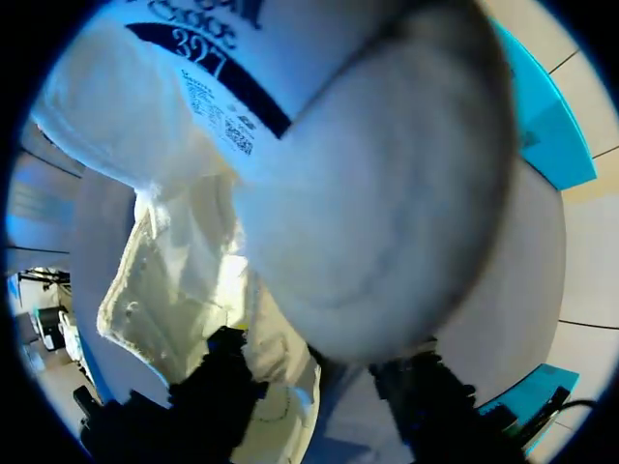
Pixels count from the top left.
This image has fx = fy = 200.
distance from point (176, 166) to point (472, 351) in inches? Just the number. 14.8
how far is point (354, 384) from point (192, 166) in real life
In inches, please. Just the number. 9.8
Give me the range from the camera to point (472, 351). In inches, please. Just the number. 6.3
Range to point (356, 392) in inches? Just the number. 5.8
Say whether point (472, 328) is located less than 4 in from the camera that shot this. Nope.
How far from the camera would you say point (354, 384) is in inches? Just the number. 5.8
What's the depth of point (192, 166) in this frame in inches? Just the number. 6.1
